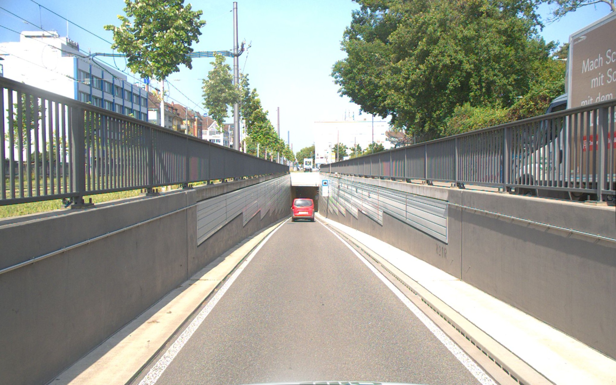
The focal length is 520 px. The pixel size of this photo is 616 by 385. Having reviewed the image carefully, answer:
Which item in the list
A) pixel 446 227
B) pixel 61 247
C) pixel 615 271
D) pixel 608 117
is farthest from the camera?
pixel 446 227

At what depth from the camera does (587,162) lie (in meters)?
5.69

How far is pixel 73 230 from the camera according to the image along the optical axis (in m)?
4.44

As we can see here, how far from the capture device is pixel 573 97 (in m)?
8.50

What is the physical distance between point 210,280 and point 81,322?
4.51m

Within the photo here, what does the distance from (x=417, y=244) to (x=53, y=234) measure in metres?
9.96

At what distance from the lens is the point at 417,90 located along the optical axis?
124 ft

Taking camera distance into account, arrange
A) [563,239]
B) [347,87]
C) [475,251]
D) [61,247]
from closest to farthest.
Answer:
[61,247] → [563,239] → [475,251] → [347,87]

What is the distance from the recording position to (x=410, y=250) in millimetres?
13732

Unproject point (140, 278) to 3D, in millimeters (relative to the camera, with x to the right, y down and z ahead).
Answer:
(-2066, 1010, 6200)

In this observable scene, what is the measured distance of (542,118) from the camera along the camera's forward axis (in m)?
6.56

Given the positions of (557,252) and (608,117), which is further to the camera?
(557,252)

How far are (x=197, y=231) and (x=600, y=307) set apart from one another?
694 cm

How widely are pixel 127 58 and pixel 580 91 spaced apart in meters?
10.8

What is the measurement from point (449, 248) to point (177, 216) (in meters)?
5.21

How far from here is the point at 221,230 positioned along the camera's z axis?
12983 mm

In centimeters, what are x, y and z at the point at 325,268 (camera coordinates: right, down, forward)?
(26, 164, 1124)

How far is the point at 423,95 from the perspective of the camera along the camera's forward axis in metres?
40.7

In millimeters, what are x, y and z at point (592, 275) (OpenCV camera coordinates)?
(2795, 820, 5174)

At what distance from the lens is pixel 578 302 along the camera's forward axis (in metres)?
5.43

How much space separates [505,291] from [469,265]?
5.09 ft

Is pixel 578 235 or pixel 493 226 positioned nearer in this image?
pixel 578 235

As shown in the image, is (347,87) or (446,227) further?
(347,87)
